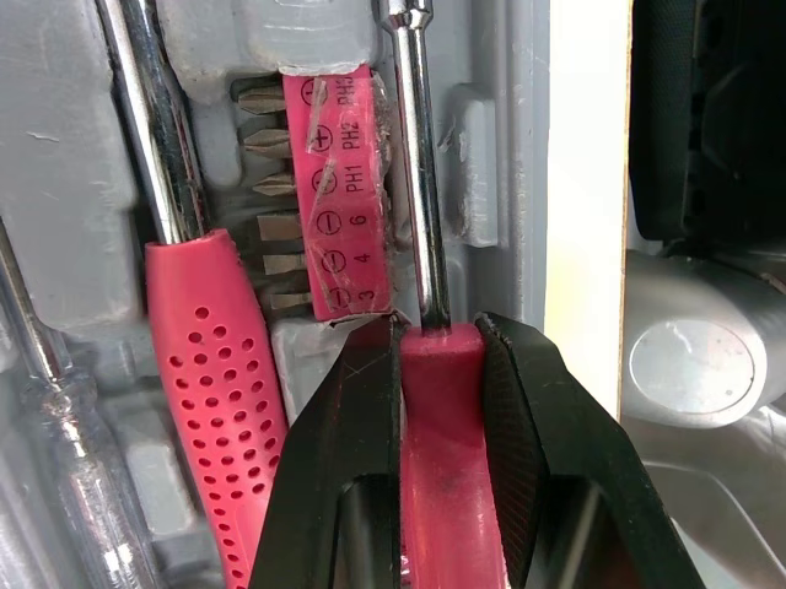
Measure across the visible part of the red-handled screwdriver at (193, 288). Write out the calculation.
Real size ≈ 1.8 cm
Opposite edges: (149, 299), (246, 277)
Apparent size = √((246 - 149)² + (299 - 277)²) = 99 px
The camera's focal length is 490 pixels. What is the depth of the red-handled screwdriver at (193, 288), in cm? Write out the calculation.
Depth = focal length · real size / apparent size = 490 · 1.8 / 99 = 8.9 cm
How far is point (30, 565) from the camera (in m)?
0.095
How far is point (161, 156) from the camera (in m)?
0.084
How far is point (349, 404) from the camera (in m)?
0.070
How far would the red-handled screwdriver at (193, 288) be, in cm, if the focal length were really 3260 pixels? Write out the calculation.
Depth = focal length · real size / apparent size = 3260 · 1.8 / 99 = 59.3 cm
